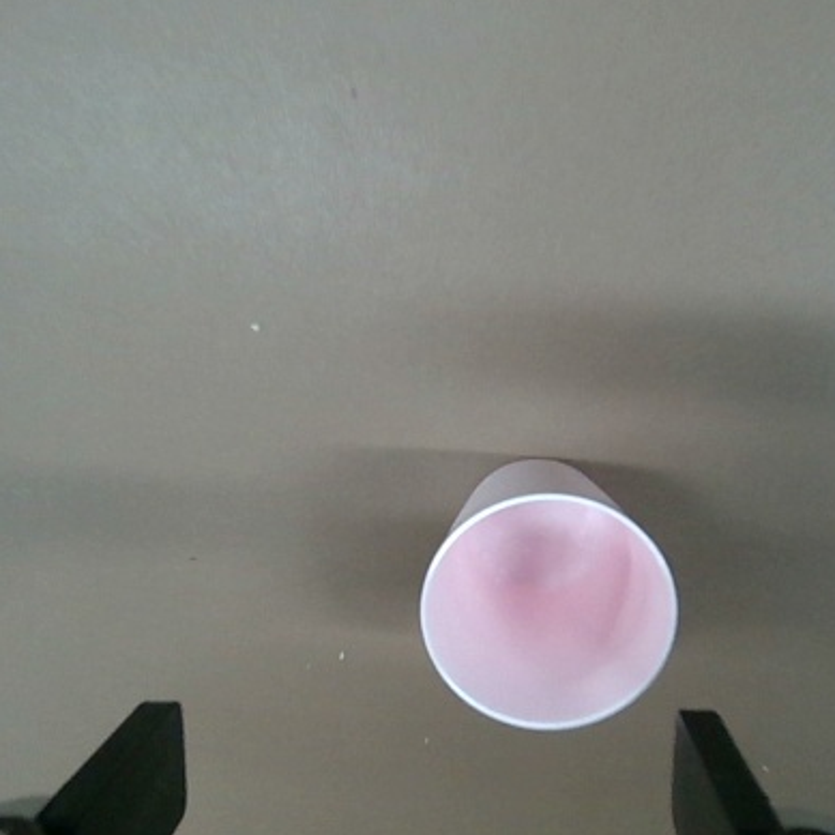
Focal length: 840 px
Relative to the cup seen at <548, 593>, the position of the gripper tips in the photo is lower.
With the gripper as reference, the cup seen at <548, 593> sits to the right.
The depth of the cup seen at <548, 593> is 32 cm.
